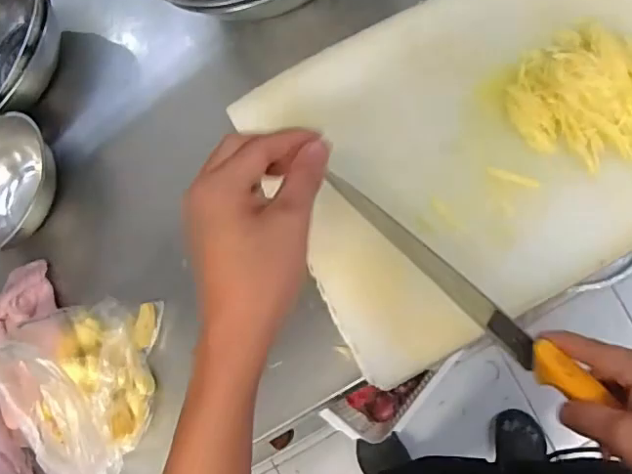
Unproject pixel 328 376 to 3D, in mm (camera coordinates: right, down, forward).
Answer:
(10, 121, 513)

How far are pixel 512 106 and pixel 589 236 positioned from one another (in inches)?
5.11

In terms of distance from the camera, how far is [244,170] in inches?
13.19

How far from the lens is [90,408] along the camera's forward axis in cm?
48.1

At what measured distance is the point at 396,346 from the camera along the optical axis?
0.457 metres

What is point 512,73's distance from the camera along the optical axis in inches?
19.56

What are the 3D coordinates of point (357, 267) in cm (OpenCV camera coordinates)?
(3.4, 2.5, 49.0)

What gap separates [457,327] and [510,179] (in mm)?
130

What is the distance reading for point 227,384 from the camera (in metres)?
0.314

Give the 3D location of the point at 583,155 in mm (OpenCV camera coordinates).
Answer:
(216, -75, 459)

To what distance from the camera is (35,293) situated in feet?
1.975

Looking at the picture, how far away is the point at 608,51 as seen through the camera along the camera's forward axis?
1.474 ft

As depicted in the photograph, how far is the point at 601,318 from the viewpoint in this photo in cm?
122.6

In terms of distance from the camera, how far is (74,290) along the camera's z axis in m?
0.638
